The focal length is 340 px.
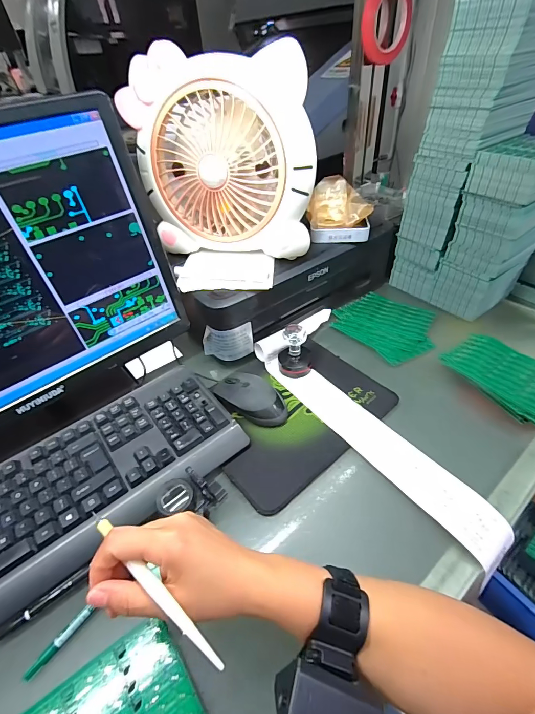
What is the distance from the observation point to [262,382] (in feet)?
1.56

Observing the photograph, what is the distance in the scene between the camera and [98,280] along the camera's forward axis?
1.407ft

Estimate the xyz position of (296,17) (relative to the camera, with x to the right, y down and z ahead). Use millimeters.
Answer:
(169, -1985, 2004)

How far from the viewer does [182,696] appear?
27.4 cm

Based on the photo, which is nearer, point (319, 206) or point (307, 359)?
point (307, 359)

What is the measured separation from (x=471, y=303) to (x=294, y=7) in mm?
2355

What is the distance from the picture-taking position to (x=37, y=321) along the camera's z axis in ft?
1.32

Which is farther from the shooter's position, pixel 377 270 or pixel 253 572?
pixel 377 270

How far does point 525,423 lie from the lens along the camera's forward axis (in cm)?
44.7

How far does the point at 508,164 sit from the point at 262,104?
1.104 ft

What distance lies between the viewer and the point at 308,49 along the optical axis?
2123mm

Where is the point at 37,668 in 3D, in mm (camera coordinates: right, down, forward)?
(-197, 267, 294)

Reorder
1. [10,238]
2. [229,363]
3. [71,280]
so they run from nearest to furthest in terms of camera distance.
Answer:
1. [10,238]
2. [71,280]
3. [229,363]

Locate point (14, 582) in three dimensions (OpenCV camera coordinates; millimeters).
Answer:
(-248, 220, 335)

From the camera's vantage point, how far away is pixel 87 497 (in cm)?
38.0

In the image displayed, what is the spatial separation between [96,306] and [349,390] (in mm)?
364

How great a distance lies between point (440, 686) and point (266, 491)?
0.22 meters

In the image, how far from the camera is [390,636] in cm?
24.6

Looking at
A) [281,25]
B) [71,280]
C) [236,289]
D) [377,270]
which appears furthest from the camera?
[281,25]

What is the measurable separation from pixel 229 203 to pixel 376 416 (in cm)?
36.7

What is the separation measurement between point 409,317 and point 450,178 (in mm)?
223

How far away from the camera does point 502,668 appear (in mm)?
233

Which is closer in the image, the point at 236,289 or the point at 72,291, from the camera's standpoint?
the point at 72,291
